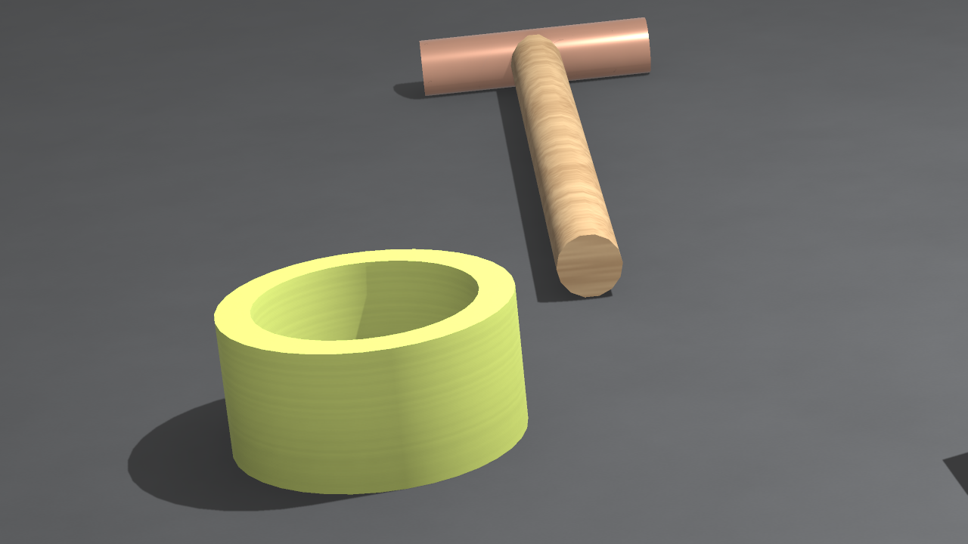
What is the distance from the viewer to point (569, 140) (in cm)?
111.6

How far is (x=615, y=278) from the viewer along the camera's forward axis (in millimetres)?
1002

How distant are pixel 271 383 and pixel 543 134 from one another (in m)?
0.31

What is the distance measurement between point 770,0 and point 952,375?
54.9 centimetres

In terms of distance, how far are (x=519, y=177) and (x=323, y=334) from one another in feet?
0.83

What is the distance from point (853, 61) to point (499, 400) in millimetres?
476

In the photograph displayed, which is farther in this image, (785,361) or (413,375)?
(785,361)

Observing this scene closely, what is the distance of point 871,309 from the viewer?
3.168ft

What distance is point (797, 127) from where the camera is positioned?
1.19 m

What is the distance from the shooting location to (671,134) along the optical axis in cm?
120.0

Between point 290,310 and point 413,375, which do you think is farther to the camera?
point 290,310

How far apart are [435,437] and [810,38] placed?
544 millimetres

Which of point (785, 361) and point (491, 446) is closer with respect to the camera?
point (491, 446)

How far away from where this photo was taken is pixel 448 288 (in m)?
0.91

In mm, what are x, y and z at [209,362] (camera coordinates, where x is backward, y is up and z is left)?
(-980, -33, 101)

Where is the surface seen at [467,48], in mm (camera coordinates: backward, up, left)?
(-1289, 108, 8)

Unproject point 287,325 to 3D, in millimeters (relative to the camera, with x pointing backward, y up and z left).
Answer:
(-913, -18, 67)

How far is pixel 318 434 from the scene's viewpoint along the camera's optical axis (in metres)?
0.85

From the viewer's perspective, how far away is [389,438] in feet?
2.78

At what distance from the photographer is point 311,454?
852 mm

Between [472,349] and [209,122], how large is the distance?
0.47 metres
